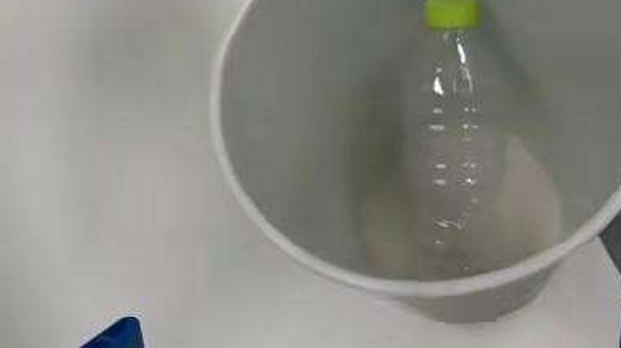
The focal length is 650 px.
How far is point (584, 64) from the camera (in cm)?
36.5
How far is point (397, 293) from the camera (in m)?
0.25
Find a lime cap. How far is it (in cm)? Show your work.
Position in the image: (440, 13)
Opposite edges: (425, 13), (478, 13)
Size in pixels = 478 − 425 = 53 px
Actual size ≈ 3.0 cm
Depth = focal length × actual size ÷ size in pixels = 650 × 3.0 ÷ 53 = 36.8 cm
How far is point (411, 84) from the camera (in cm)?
45.6
